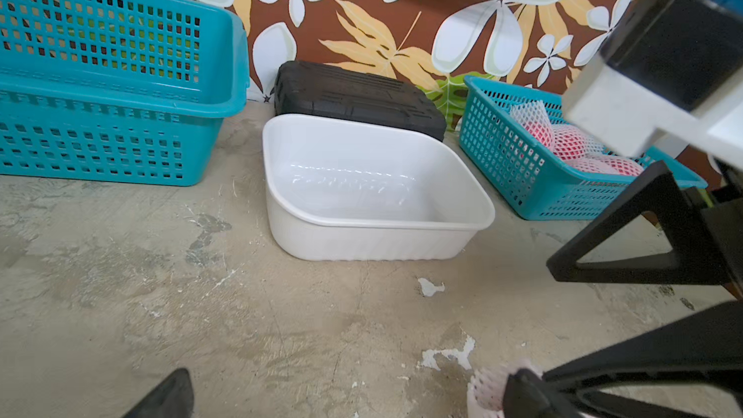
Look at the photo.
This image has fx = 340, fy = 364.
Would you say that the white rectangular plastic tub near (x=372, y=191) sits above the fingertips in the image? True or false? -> True
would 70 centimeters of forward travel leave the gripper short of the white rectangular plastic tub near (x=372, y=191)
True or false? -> False
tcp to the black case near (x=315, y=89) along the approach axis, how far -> 388 millimeters
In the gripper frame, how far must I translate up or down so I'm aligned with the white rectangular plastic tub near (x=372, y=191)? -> Down: 96 millimeters
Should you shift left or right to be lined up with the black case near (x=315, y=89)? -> Left
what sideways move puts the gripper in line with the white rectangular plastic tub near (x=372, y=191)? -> Right: 26 millimeters
